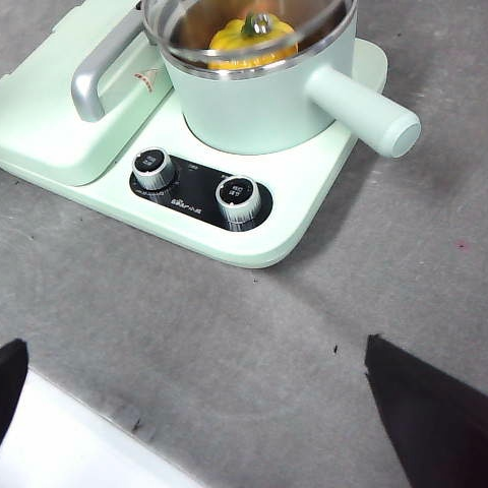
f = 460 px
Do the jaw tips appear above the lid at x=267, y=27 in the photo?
no

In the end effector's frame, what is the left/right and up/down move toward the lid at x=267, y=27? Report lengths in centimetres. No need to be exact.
6 right and 10 up

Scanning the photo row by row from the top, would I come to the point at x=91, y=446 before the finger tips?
no

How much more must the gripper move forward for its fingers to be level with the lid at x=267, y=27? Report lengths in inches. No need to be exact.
12

